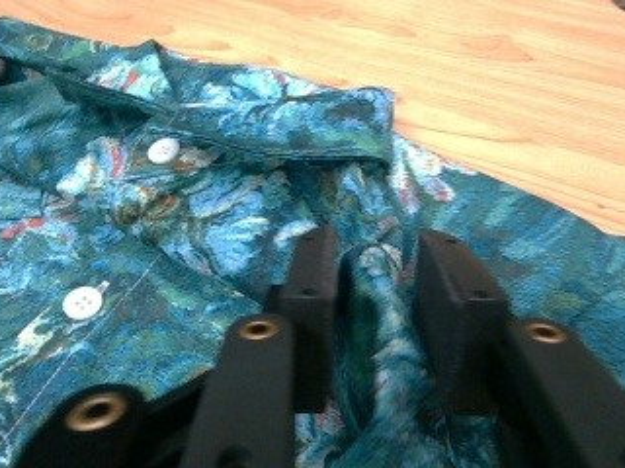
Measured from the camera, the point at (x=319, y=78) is 23.3 centimeters away.
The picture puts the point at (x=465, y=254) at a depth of 8.8 centimeters.
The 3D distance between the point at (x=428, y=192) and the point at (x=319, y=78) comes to 11.1 centimeters.
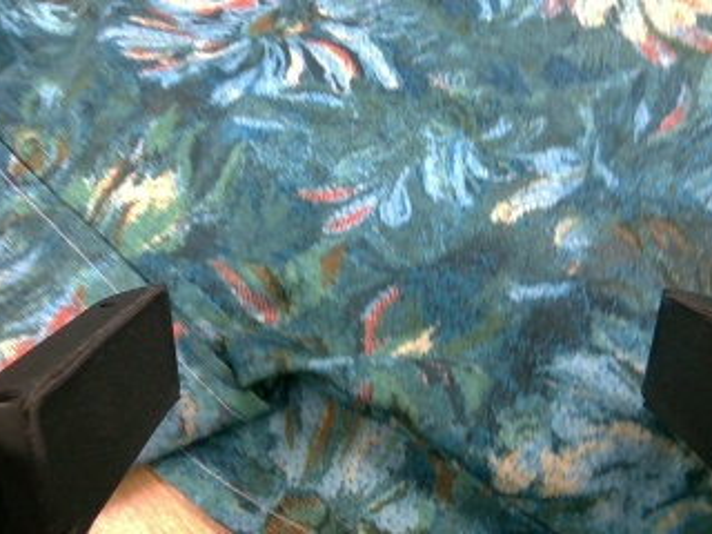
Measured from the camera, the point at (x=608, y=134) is 13.5 centimeters away.
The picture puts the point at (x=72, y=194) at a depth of 13.3 centimeters.
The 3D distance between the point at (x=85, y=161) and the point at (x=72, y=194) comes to 1.0 centimeters.
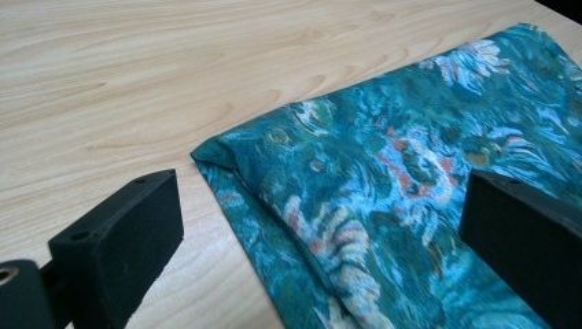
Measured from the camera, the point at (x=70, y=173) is 17.5 centimeters away.
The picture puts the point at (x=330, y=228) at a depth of 16.3 centimeters.
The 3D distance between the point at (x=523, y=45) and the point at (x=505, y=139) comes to 14.0 centimeters.
